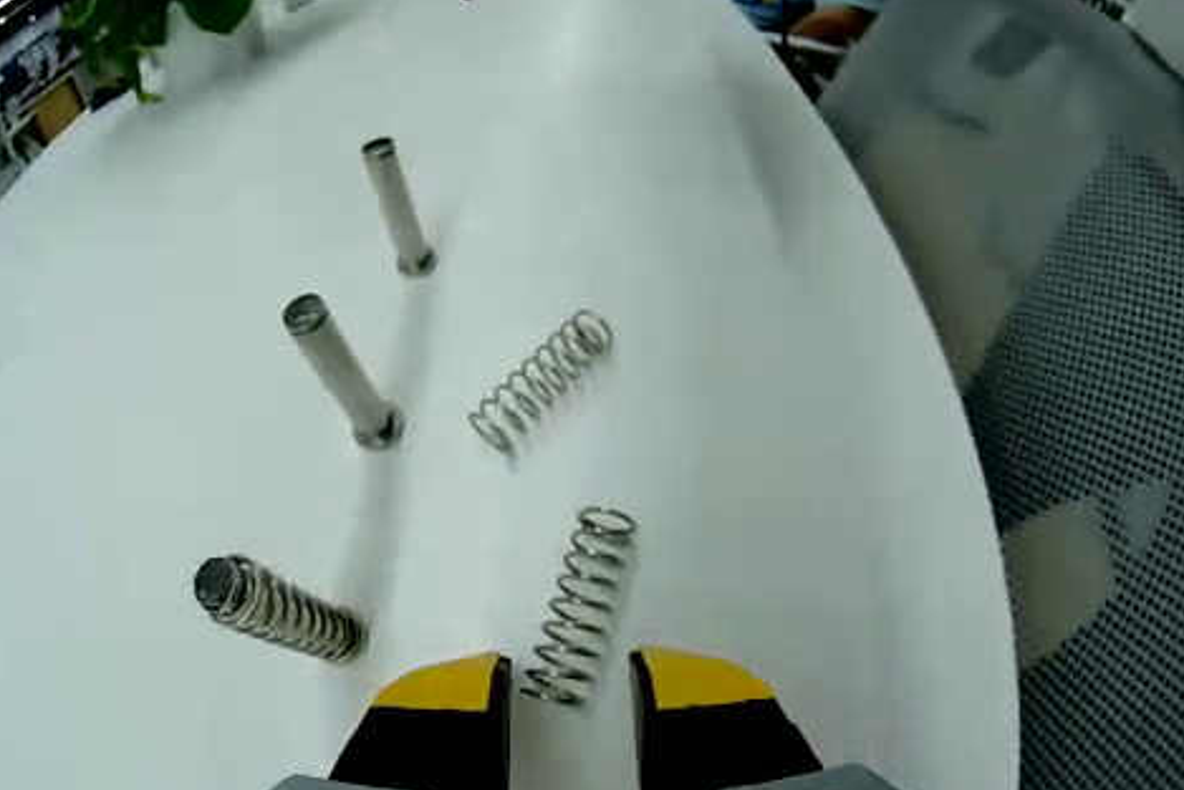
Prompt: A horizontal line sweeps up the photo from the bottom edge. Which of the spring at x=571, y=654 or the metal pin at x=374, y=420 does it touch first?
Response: The spring.

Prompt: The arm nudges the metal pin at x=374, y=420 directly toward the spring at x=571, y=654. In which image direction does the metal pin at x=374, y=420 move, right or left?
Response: Right.

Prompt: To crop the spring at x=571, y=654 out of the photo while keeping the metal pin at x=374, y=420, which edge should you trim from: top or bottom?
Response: Bottom.

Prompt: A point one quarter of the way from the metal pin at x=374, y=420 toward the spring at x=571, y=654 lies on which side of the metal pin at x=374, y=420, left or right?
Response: Right.

